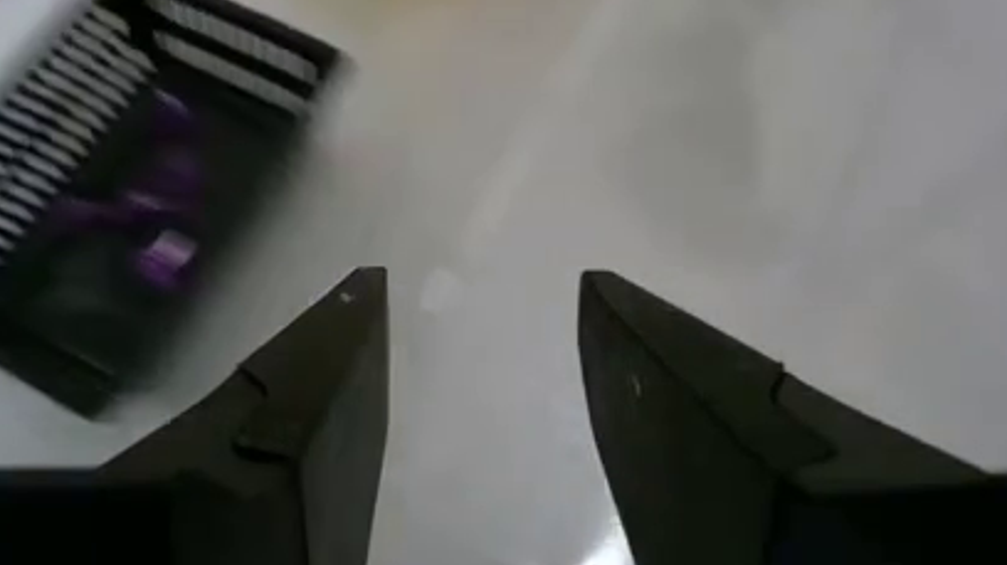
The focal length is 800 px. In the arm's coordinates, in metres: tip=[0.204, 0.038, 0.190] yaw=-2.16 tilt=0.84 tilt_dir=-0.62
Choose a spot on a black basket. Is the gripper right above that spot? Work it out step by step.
Black basket: at (48, 247)
Going straight down, the gripper lands at: (429, 484)
Offset right in the picture ≈ -0.154 m
Offset up in the picture ≈ 0.090 m
Picture right, in the arm's axes = (cos(yaw), sin(yaw)) = (cos(-2.16), sin(-2.16)) = (-0.556, -0.831)
Picture up, in the arm's axes = (-sin(yaw), cos(yaw)) = (0.831, -0.556)
Move = offset right × picture right + offset up × picture up = -0.154 × (-0.556, -0.831) + 0.090 × (0.831, -0.556) = (0.160, 0.078) m
Goal = tip + move = (0.204, 0.038) + (0.160, 0.078) = (0.364, 0.116) m
Distance to move = √(0.160² + 0.078²) = 0.178 m
Lined up (within 0.02 m)? 0.178 ≥ 0.02, so no
